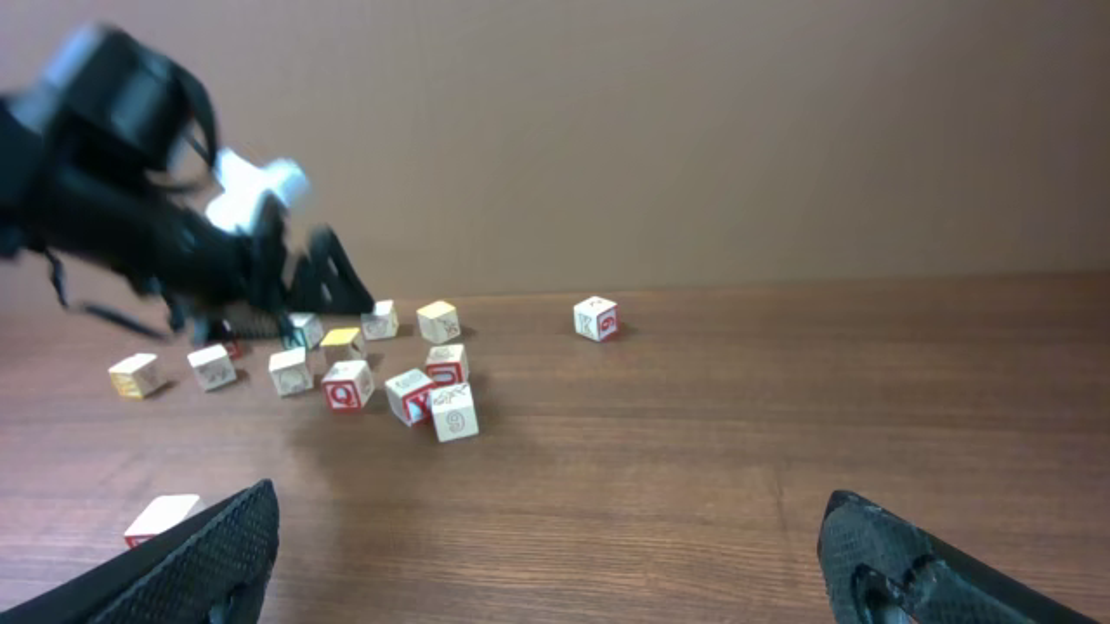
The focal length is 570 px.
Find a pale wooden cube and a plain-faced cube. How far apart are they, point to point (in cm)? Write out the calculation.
Pale wooden cube: at (136, 378), depth ~ 51.9 cm
Plain-faced cube: at (595, 312), depth ~ 52.2 cm
Gap in the image plane ~ 43.2 cm
Depth gap = 52.2 - 51.9 = 0.3 cm
Straight-line distance = sqrt(gap in the image plane**2 + depth gap**2) = sqrt(43.2**2 + 0.3**2) = 43.2 cm
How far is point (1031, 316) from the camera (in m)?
0.49
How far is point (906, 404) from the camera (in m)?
0.40
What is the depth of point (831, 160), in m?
0.55
